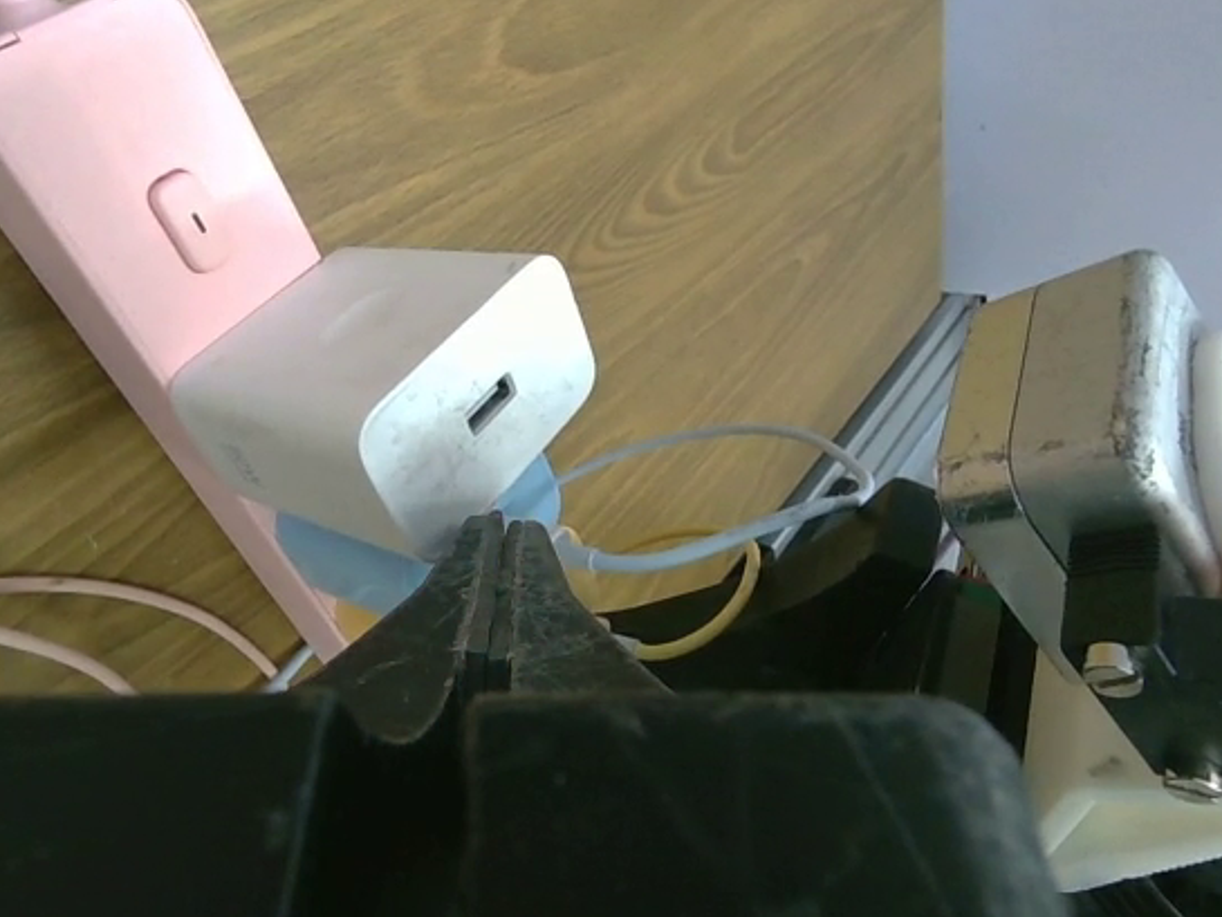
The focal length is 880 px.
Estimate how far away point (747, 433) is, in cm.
40.8
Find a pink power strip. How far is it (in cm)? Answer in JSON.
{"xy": [97, 128], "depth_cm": 14.1}
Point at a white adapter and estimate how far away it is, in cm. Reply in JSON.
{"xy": [395, 386], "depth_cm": 13.0}
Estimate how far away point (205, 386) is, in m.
0.15
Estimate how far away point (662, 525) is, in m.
0.36
